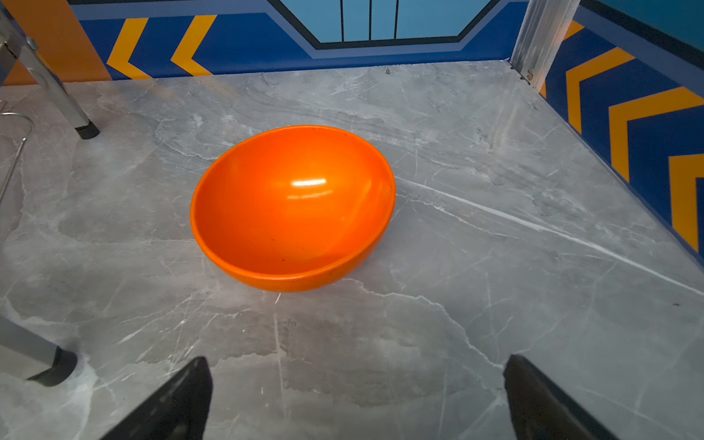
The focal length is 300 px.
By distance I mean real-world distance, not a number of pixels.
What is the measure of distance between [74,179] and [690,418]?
0.438 metres

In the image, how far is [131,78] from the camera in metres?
0.409

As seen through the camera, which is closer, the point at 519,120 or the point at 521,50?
the point at 519,120

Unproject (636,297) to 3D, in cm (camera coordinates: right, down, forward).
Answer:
(17.7, 4.5, 18.4)

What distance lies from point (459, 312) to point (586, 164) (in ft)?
0.624

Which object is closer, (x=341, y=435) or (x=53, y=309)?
(x=341, y=435)

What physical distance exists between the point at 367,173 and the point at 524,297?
122 mm

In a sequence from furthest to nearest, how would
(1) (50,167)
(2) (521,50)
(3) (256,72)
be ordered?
(2) (521,50), (3) (256,72), (1) (50,167)

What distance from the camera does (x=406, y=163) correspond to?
10.39 inches

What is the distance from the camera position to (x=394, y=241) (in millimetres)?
214

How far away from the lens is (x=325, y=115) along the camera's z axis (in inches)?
12.36

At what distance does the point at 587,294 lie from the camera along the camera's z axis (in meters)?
0.186

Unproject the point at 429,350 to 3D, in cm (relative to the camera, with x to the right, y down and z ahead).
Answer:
(4.3, 6.8, 16.9)

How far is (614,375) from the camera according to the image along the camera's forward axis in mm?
159

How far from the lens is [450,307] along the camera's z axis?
0.183 m

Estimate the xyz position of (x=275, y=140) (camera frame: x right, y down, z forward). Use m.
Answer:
(-0.053, -0.052, 0.202)

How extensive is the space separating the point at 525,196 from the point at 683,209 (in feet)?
0.521

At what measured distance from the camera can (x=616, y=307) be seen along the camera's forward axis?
18.1 centimetres

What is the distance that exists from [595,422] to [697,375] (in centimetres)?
16.0

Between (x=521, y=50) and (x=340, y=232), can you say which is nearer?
(x=340, y=232)

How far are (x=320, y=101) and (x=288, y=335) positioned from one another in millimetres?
244

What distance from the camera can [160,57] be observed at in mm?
392

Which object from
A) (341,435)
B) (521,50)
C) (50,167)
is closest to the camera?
(341,435)
